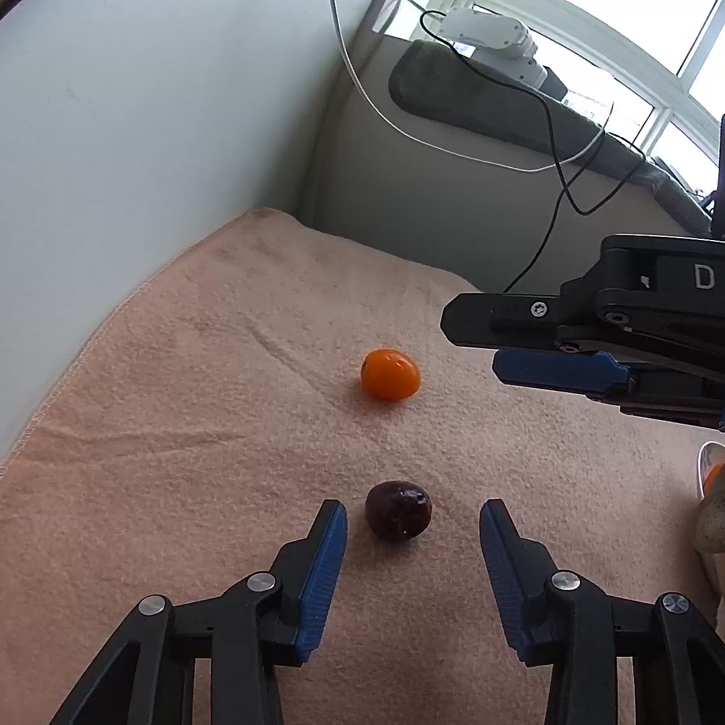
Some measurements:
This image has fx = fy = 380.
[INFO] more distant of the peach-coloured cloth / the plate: The plate.
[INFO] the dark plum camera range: 13.0 cm.
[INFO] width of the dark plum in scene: 2.4 cm.
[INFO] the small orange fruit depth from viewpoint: 17.5 cm.
